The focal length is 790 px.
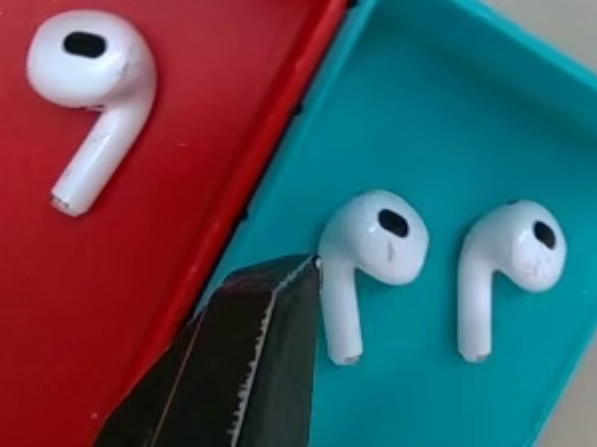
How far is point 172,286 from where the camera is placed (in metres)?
0.135

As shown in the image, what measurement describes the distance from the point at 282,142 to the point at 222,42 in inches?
0.85

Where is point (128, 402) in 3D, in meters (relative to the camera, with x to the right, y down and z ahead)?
(-0.015, 0.016, 0.071)

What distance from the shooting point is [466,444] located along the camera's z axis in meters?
0.143

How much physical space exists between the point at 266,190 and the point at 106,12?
1.43 inches

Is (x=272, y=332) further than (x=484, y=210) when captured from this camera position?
No

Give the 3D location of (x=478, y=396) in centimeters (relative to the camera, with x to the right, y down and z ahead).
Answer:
(3.3, 3.2, 14.3)

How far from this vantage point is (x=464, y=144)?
138mm

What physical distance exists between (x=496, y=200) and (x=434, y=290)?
2.0cm

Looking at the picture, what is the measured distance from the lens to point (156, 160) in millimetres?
132

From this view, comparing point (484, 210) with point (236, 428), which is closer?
point (236, 428)

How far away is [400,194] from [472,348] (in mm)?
31

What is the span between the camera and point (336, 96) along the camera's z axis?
5.21 inches

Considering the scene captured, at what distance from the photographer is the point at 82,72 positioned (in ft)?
0.396

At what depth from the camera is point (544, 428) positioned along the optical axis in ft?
0.469

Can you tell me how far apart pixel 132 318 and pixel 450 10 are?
0.236 ft

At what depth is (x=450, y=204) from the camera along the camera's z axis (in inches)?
5.50

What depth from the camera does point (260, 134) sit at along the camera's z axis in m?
0.124

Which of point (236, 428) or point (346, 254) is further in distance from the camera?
point (346, 254)

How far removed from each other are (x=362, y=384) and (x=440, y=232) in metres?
0.031

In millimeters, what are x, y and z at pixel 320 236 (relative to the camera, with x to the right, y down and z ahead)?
(4, 2, 137)
